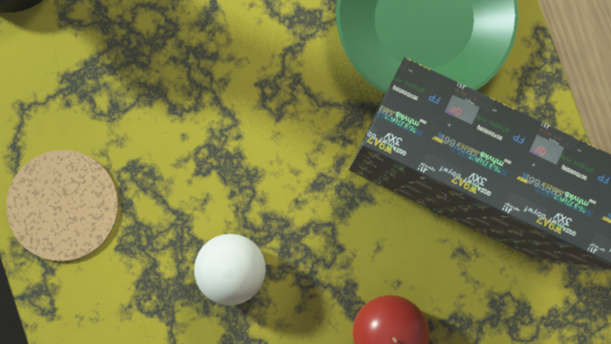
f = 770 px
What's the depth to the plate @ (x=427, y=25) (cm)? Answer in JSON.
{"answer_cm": 65.7}
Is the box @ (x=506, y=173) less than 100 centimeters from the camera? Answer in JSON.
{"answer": true}
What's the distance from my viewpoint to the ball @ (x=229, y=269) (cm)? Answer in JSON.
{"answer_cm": 59.3}
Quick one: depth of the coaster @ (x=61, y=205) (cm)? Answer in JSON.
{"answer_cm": 65.2}
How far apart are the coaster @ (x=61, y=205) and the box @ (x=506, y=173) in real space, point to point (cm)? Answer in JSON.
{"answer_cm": 38.0}
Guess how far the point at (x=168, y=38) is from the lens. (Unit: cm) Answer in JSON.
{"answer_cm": 66.4}
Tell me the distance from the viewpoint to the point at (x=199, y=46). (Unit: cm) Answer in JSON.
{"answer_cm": 66.3}
